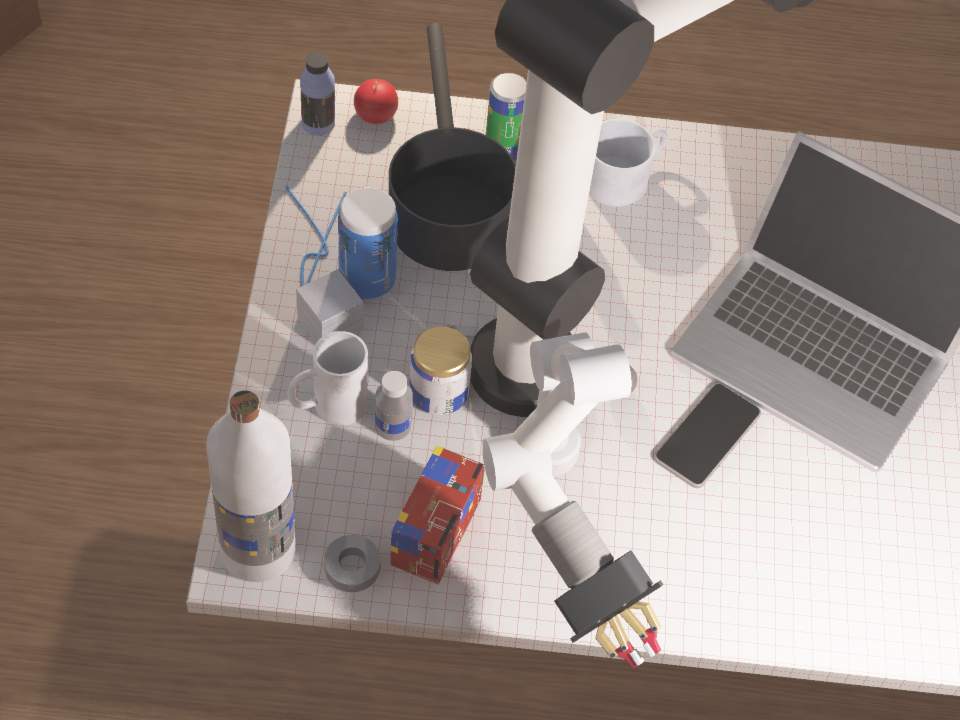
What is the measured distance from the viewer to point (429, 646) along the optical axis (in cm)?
269.6

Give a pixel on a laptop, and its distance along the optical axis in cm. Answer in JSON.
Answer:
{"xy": [836, 305], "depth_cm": 227.4}

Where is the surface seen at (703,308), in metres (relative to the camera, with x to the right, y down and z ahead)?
(0.291, -0.067, 2.258)

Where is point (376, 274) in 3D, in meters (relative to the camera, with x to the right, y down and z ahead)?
(-0.131, -0.108, 2.203)

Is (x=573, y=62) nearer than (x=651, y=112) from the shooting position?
Yes

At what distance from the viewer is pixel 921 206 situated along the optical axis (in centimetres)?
216.9

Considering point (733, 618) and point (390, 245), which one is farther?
point (390, 245)

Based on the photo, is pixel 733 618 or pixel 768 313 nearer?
pixel 733 618

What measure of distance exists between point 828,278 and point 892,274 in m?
0.086

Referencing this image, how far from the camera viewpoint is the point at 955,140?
3375 millimetres

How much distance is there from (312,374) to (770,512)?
0.577 meters

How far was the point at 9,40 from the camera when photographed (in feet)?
10.911

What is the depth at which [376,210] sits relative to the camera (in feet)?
7.044

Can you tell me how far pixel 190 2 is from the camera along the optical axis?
3.465 m

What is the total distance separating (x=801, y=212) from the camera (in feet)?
7.390

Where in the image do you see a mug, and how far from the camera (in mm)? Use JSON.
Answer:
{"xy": [624, 161], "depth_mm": 2406}

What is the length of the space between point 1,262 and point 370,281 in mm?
1113

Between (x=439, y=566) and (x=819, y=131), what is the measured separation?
66.78 inches

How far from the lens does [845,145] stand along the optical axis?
2453 mm
